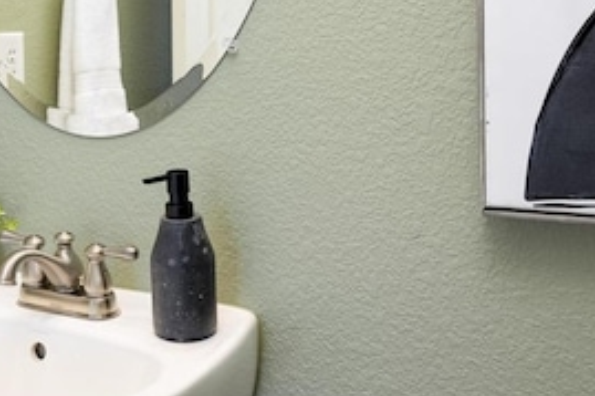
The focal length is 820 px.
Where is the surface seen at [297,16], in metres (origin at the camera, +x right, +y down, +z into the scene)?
(0.00, -0.23, 1.02)

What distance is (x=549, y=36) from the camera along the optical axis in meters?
0.90

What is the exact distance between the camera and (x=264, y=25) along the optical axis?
104 centimetres

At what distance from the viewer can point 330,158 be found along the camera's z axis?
103cm

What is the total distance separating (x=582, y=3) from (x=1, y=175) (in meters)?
0.83

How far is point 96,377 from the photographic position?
1.03m

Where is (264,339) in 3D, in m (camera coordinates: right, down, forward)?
(-0.05, 0.18, 1.09)

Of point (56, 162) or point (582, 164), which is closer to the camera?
point (582, 164)

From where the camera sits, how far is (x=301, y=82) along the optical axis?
103cm

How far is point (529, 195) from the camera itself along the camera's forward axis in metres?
0.93

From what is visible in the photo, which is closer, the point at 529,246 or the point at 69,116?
the point at 529,246

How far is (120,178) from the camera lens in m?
1.14

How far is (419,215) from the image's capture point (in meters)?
1.00

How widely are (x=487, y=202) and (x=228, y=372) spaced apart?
35cm

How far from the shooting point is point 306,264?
1.06 meters

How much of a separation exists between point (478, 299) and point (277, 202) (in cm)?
26

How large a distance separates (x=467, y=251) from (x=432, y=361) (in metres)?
0.14

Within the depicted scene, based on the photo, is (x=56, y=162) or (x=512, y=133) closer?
(x=512, y=133)

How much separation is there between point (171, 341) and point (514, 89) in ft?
1.59

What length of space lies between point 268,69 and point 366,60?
0.13 meters

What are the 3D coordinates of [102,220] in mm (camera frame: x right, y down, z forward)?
(-279, 33, 1160)
